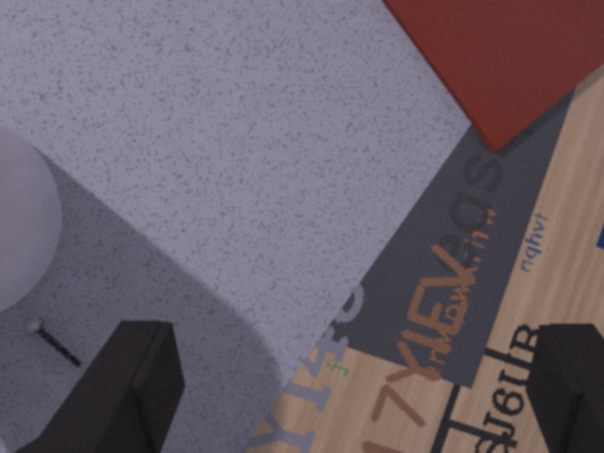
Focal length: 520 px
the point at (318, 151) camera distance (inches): 8.5
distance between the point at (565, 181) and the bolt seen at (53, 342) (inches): 8.6
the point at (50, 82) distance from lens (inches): 8.1
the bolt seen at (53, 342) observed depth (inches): 8.0
